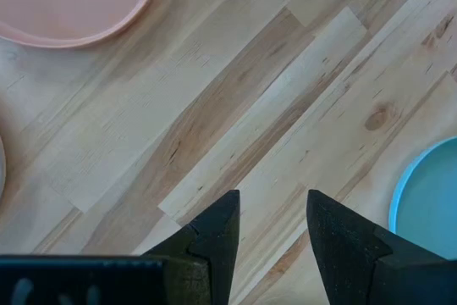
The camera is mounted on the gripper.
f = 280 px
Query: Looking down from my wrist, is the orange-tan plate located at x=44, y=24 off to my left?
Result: yes
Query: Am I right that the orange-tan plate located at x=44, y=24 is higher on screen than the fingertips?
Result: Yes.
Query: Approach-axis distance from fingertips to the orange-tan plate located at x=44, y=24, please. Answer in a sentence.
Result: Depth-wise, along the approach, the orange-tan plate located at x=44, y=24 lies in front of the fingers by 0.162 m.
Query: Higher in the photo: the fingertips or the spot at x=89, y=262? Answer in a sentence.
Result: In the photo, the fingertips appear higher than the spot at x=89, y=262.
